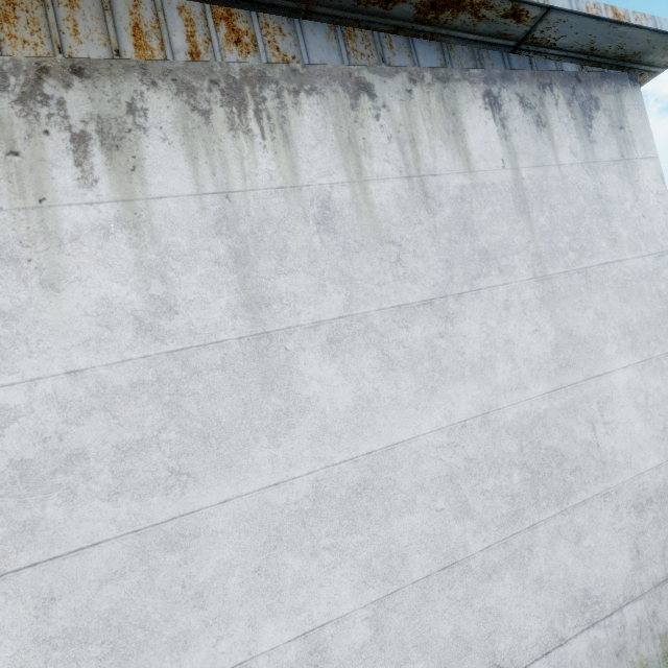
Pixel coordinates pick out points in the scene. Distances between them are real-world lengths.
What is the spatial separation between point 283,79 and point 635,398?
5676mm

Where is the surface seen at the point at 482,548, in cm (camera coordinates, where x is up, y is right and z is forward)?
(-227, 157, 353)

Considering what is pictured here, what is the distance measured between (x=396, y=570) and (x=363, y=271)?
2.97 metres

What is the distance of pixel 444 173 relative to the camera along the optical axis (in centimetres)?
386

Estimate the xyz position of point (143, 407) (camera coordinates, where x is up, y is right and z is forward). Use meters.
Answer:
(-0.62, -1.60, 2.81)

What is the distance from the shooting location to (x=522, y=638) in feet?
11.7

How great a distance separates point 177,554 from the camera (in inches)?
109

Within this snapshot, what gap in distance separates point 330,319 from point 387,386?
35.5 inches

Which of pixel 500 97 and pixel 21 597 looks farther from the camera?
pixel 500 97

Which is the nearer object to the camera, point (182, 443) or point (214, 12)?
point (182, 443)

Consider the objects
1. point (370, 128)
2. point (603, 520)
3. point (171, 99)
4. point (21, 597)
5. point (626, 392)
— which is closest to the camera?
point (21, 597)

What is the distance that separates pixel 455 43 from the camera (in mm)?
4070

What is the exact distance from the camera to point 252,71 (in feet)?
11.0

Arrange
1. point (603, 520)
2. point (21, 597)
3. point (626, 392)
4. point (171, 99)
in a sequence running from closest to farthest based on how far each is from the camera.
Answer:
point (21, 597) → point (171, 99) → point (603, 520) → point (626, 392)

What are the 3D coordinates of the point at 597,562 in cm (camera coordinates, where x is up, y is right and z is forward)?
(-268, 309, 392)

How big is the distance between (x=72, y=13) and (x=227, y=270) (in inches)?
103

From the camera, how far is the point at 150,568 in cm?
271

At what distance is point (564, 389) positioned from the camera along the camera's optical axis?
13.2ft

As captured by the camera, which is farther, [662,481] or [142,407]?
[662,481]

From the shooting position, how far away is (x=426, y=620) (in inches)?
130

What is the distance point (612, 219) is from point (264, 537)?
5.74m

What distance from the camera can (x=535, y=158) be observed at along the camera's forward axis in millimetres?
4262

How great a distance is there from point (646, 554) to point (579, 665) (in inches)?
60.5
